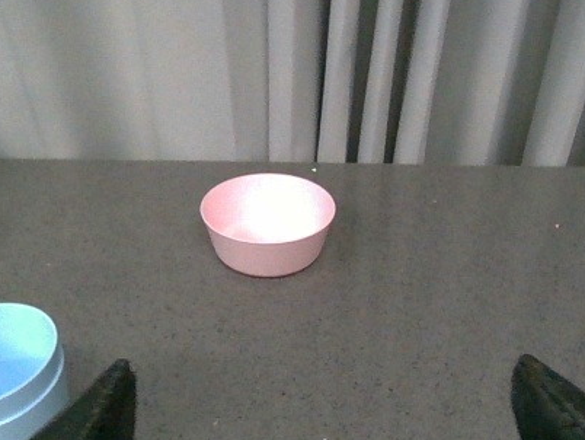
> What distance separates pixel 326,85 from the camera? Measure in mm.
658 mm
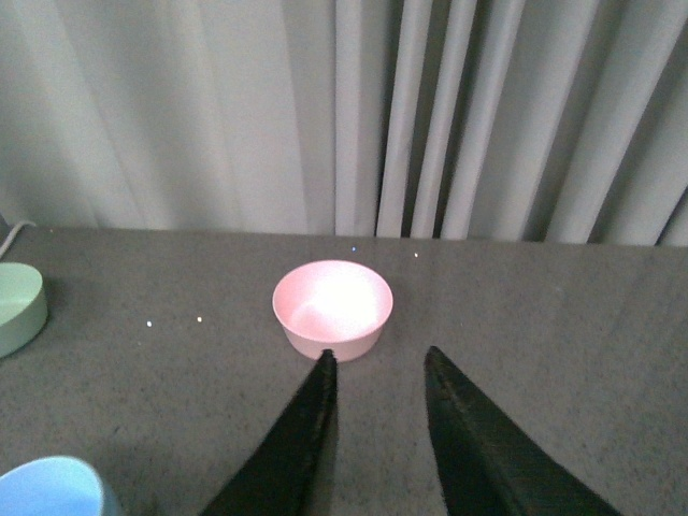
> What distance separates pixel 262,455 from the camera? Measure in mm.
66 mm
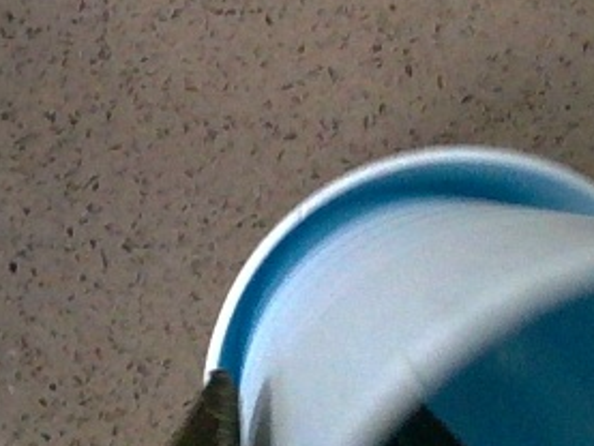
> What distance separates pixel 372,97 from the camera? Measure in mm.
221 mm
